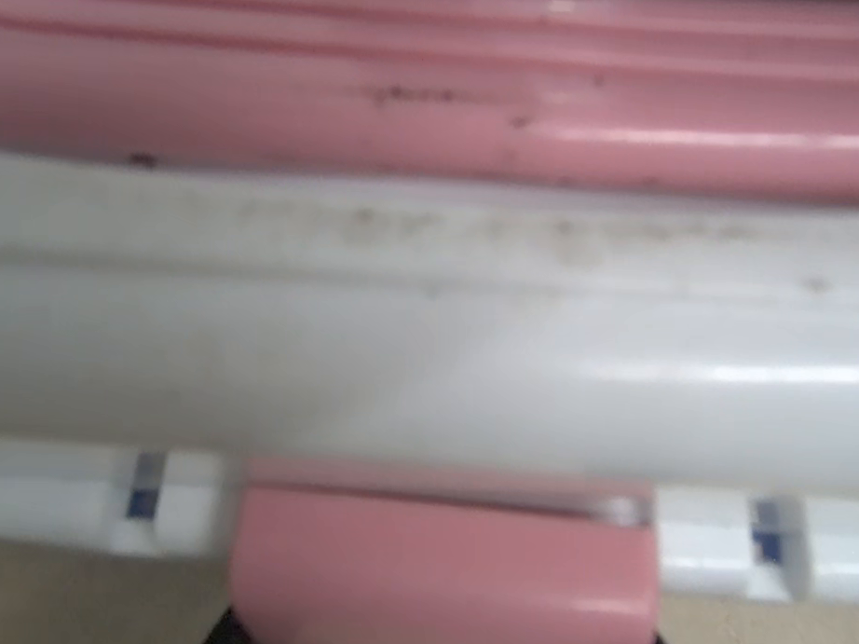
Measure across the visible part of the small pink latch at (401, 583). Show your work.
Real size: about 4.8 cm
Edge pixels: (229, 567), (658, 609)
Size in the image = sqrt((658 - 229)^2 + (609 - 567)^2) = 431 px
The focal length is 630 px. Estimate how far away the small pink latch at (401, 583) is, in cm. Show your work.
Depth = focal length * real size / size in the image = 630 * 4.8 / 431 = 7.0 cm
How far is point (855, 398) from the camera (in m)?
0.046
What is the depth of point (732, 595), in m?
0.074
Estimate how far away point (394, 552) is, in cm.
7.0
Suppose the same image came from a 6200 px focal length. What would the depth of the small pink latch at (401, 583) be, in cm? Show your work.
Depth = focal length * real size / size in the image = 6200 * 4.8 / 431 = 69.0 cm
